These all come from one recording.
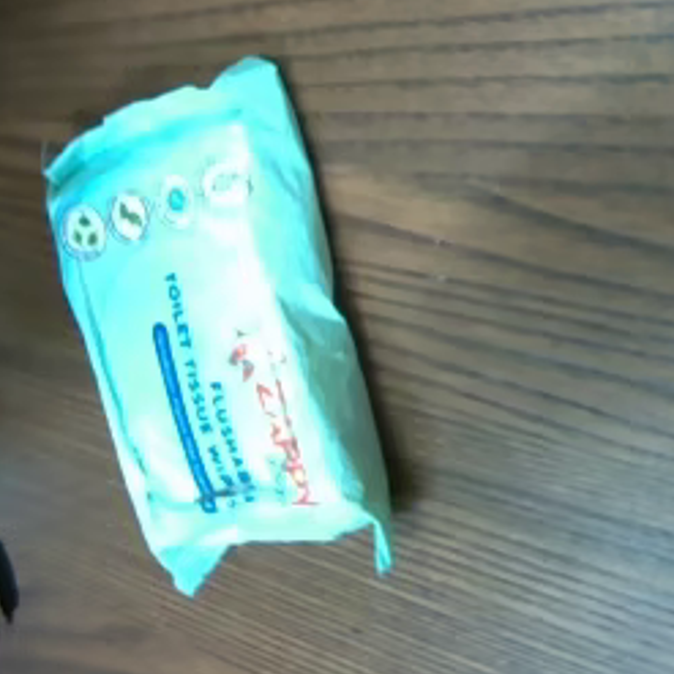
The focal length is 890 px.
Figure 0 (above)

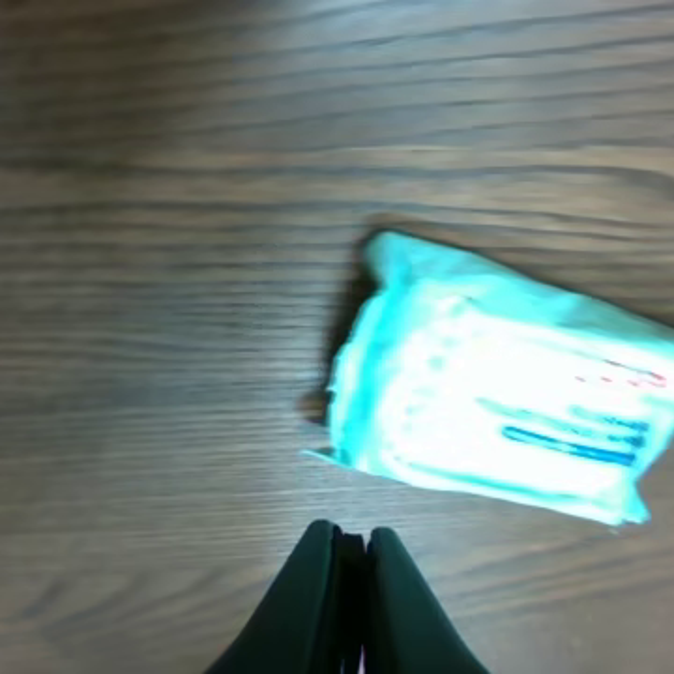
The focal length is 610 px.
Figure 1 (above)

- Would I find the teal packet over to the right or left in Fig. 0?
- Left.
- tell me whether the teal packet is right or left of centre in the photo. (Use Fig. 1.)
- Right.
